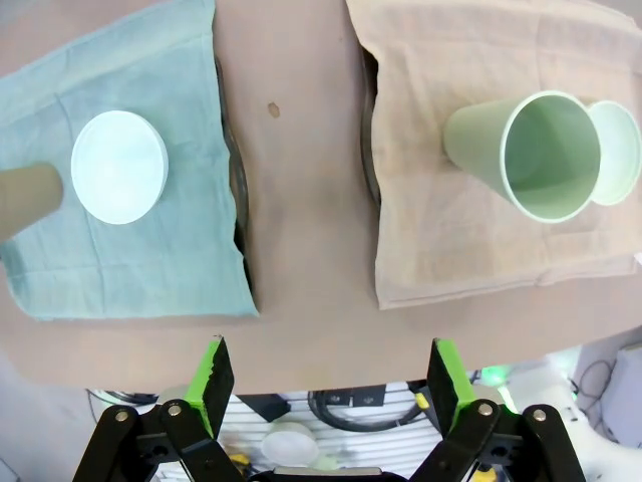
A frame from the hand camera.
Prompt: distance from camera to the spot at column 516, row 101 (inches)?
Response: ~7.7 inches.

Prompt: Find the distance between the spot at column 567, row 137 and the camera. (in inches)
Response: ~8.7 inches.

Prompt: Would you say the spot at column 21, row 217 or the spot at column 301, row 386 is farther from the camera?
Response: The spot at column 301, row 386.

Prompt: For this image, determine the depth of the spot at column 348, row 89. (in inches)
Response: ~13.4 inches.

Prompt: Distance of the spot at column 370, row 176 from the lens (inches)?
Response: ~14.1 inches.

